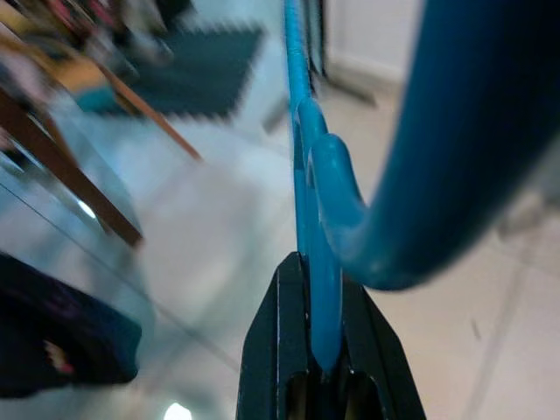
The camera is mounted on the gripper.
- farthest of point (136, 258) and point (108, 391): point (136, 258)
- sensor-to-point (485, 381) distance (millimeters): 738
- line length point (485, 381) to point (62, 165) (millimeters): 1006
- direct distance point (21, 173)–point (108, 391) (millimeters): 826
